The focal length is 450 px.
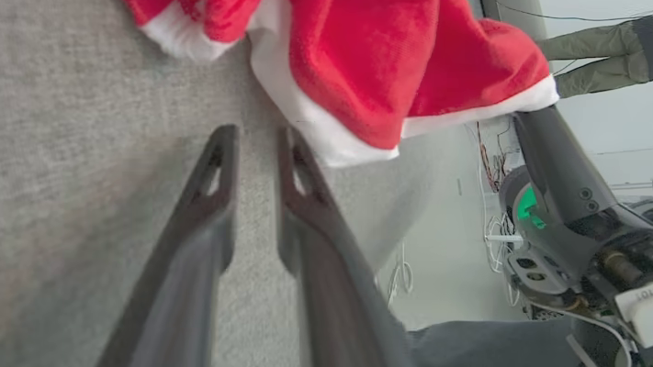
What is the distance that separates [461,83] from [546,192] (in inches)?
3.32

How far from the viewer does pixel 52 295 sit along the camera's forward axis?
0.272 feet

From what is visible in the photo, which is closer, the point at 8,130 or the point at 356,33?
the point at 8,130

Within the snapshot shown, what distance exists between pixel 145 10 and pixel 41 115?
0.107ft

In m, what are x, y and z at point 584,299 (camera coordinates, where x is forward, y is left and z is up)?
(0.231, -0.113, -0.050)

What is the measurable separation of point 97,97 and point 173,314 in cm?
5.2

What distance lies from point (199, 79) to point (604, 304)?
198mm

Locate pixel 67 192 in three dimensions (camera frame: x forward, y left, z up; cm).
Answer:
(8.3, 5.1, -0.2)

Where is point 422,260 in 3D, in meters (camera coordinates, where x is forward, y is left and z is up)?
(1.459, -0.278, -0.221)

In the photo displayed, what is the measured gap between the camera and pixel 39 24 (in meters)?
0.073

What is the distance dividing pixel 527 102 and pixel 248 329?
15.2 cm

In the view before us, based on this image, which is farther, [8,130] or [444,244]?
[444,244]

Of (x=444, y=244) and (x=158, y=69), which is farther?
(x=444, y=244)

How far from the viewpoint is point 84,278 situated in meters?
0.090

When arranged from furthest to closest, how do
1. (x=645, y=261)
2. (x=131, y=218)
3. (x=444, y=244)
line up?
(x=444, y=244)
(x=645, y=261)
(x=131, y=218)

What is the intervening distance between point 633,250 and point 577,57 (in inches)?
114.80

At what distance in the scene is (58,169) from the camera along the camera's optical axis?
81mm

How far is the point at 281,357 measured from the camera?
0.525 ft

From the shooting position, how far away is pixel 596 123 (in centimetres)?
319.7

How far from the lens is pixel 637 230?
22.3 centimetres

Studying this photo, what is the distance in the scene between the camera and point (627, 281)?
0.216m

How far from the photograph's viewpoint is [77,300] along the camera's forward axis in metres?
0.089

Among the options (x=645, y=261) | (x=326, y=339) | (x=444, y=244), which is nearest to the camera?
(x=326, y=339)
